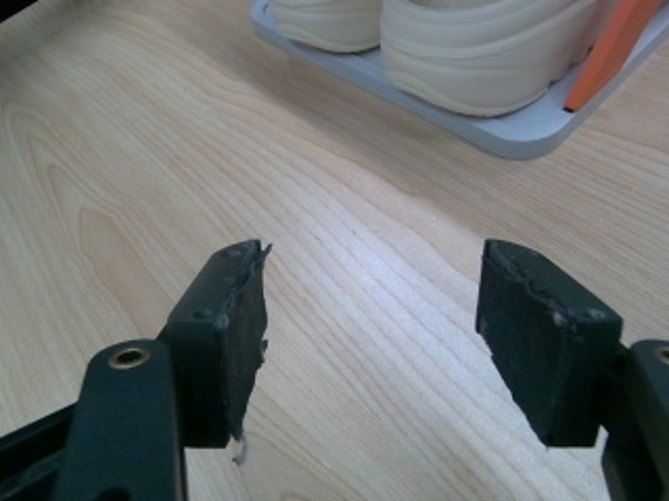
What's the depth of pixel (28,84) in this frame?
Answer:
Maybe 36.6 cm.
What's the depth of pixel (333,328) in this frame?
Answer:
I'd estimate 19.2 cm.
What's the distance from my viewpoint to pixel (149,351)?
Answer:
It's about 7.0 cm away.
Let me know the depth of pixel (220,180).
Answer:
Depth: 25.5 cm.
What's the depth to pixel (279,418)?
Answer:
The camera is 17.6 cm from pixel (279,418).
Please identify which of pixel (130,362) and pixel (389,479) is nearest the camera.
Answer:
Looks like pixel (130,362).
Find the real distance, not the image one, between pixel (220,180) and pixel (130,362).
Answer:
Approximately 19.6 cm.
